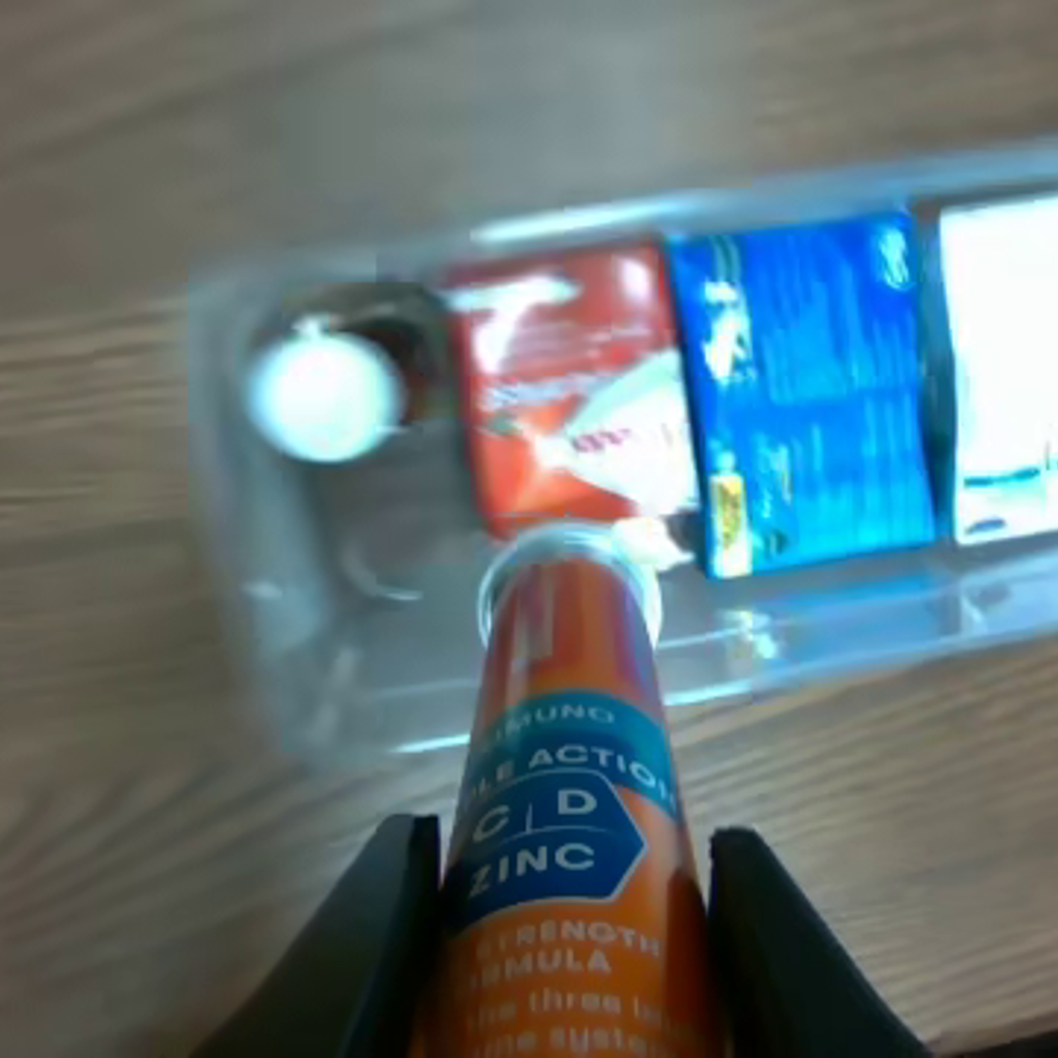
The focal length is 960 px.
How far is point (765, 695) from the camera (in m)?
0.376
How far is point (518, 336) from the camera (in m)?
0.301
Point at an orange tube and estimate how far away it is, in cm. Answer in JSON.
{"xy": [574, 959], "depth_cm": 7.2}
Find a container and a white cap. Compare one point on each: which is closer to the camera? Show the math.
Container: at (351, 545), depth ~ 34.2 cm
White cap: at (324, 398), depth ~ 21.9 cm
Compare the depths: 21.9 < 34.2
Closer: white cap
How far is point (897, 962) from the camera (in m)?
0.410
